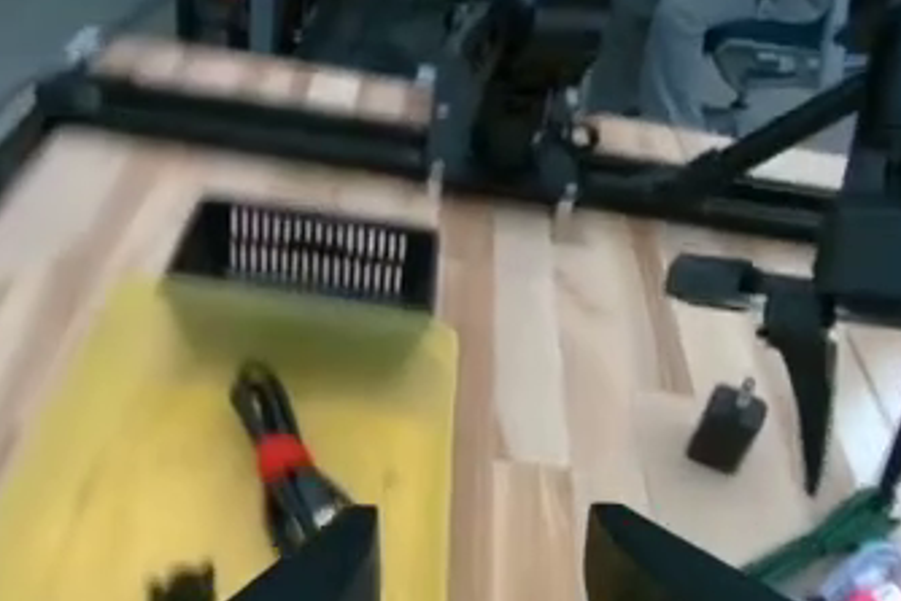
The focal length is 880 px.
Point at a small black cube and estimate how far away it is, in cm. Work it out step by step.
Pixel: (727, 427)
Edge pixels: (709, 463), (752, 379)
Size in the image = √((752 − 709)² + (463 − 379)²) = 94 px
Physical size ≈ 5.4 cm
Distance from the camera = focal length × physical size / size in the image = 880 × 5.4 / 94 = 50.6 cm
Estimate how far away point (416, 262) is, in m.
0.564
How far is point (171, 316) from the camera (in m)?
0.480
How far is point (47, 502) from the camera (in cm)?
42.8
